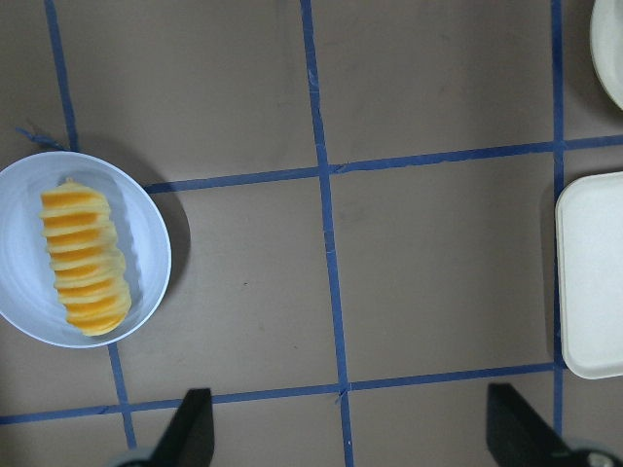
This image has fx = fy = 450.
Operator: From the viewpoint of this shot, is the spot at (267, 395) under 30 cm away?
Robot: no
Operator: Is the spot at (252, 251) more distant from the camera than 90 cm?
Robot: no
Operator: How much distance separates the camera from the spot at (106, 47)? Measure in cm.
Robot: 43.5 cm
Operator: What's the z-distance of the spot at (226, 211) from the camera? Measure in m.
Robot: 0.466 m
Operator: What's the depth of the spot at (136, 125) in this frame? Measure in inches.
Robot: 17.7 in
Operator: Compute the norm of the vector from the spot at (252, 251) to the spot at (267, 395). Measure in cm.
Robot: 16.5 cm
